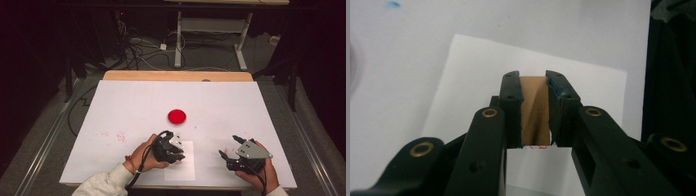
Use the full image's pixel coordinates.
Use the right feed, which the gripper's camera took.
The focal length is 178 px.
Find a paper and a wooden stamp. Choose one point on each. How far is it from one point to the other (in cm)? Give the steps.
Paper: at (472, 65), depth ≈ 14.5 cm
Wooden stamp: at (535, 110), depth ≈ 10.0 cm
Difference across the image ≈ 5.9 cm
Depth difference = 14.5 − 10.0 = 4.5 cm
Total distance = √(difference across the image² + depth difference²) = √(5.9² + 4.5²) = 7.4 cm
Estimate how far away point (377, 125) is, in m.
0.132
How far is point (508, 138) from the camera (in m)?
0.085
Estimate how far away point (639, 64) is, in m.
0.151
